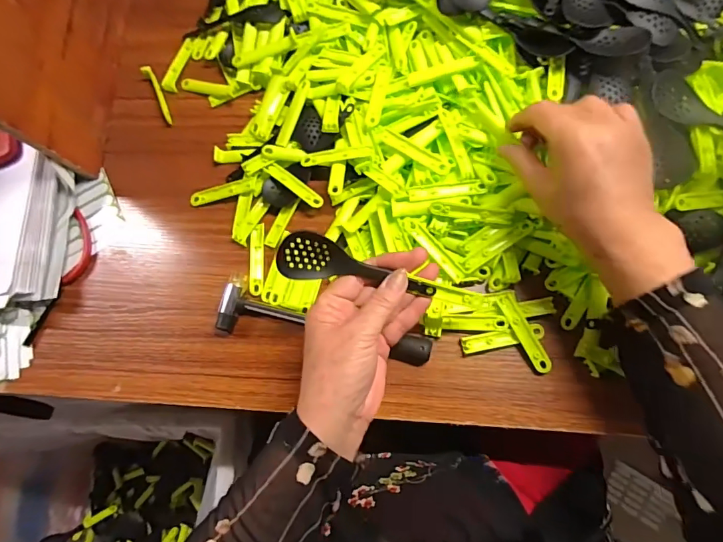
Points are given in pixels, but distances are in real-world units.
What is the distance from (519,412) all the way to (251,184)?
0.345 metres

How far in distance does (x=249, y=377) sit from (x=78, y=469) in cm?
88.9

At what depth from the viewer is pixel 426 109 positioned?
16.85 inches

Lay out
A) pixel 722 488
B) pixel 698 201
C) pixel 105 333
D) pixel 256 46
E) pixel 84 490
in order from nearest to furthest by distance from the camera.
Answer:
pixel 722 488 < pixel 698 201 < pixel 105 333 < pixel 256 46 < pixel 84 490

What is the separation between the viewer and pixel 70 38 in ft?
1.472

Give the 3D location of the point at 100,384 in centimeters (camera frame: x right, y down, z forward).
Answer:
(-26.1, 11.3, 42.0)

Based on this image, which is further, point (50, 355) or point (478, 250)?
point (50, 355)

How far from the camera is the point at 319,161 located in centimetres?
43.8

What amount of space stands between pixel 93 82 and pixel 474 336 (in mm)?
500

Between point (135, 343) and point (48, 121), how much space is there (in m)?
0.234

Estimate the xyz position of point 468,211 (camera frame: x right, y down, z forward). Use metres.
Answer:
(0.101, -0.056, 0.397)

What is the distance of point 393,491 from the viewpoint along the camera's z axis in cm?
39.6

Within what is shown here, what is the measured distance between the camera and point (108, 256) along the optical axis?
1.504ft

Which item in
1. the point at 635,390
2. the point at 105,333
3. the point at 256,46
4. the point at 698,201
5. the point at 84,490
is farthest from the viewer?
the point at 84,490

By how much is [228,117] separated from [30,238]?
0.793 ft

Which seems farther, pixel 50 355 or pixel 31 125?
pixel 50 355

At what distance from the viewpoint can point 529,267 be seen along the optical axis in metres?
0.409

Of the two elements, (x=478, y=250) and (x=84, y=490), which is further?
(x=84, y=490)

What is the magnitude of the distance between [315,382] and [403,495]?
175 mm

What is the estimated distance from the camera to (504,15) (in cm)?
39.8

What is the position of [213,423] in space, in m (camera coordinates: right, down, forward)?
(-0.210, 0.216, 0.596)

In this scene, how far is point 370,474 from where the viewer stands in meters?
0.424

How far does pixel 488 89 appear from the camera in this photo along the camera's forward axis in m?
0.407
